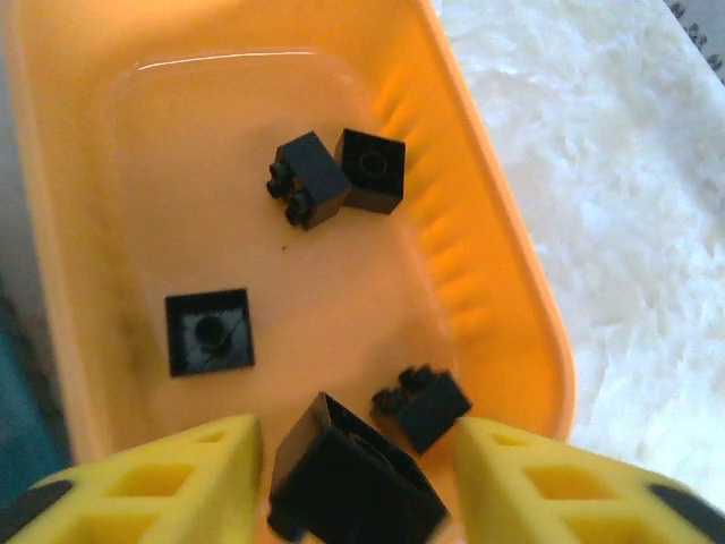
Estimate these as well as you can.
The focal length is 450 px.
### Along the viewing direction, how far away is point (529, 422)?
Somewhere near 17.0 centimeters.

### Say the depth of the black brick at (346, 482).
Maybe 8.9 centimeters.

### Checking: how far is the orange tub at (499, 295) from the black brick at (346, 482)?
It's about 12.3 centimeters.

### How much distance separates the camera from point (650, 394)?
Around 24.8 centimeters.

### Need depth of the orange tub at (499, 295) from the camera.
It's about 18.9 centimeters away.

